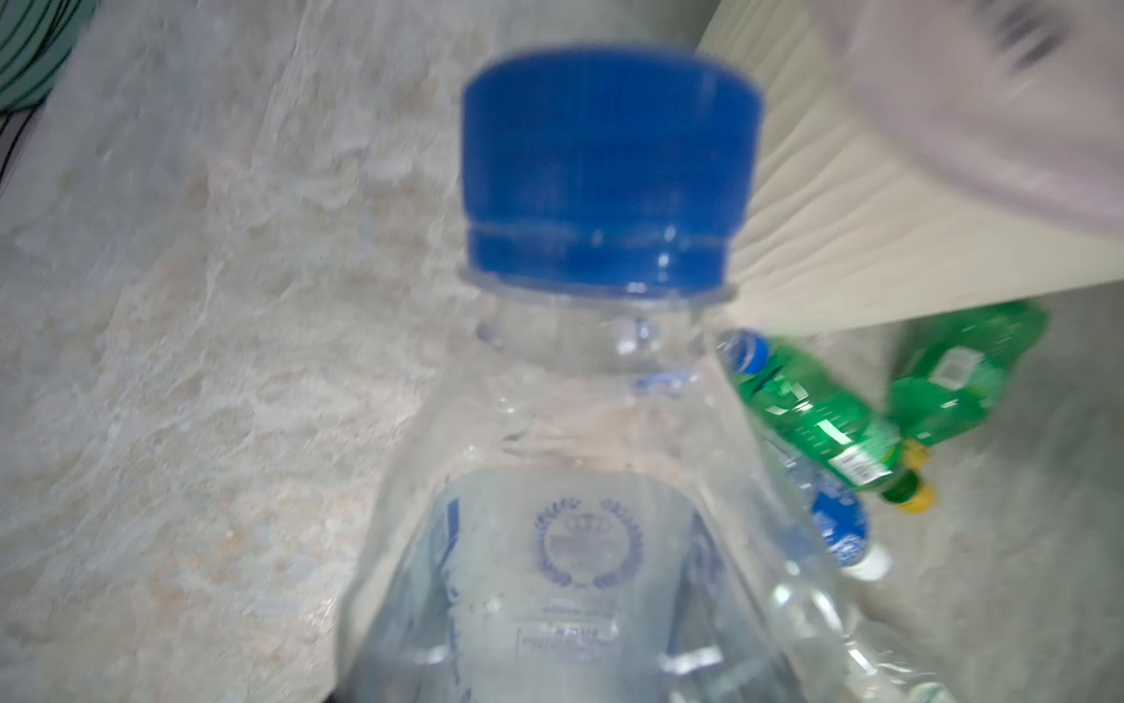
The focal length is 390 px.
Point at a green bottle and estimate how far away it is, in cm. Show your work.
Location: (821, 418)
Edge pixels: (721, 335), (930, 506)
Apparent size = sqrt((930 - 721)^2 + (506 - 335)^2) = 270 px
Real size ≈ 19.8 cm
Distance = focal length * real size / apparent size = 390 * 19.8 / 270 = 28.6 cm
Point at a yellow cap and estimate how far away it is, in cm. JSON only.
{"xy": [919, 504], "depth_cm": 29.9}
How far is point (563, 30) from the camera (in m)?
0.345
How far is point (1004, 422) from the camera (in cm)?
37.9
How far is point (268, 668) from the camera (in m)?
0.246
